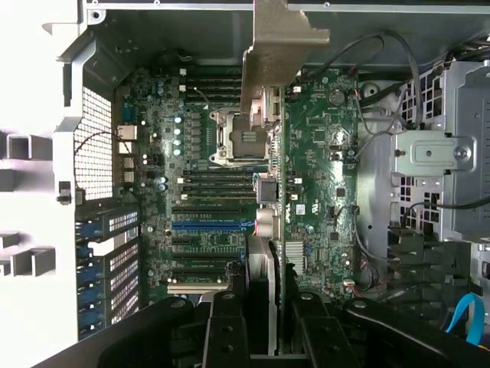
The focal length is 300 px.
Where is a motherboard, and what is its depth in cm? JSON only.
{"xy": [217, 179], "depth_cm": 39.1}
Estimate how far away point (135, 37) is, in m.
0.302
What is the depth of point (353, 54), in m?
0.349
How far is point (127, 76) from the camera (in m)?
0.376
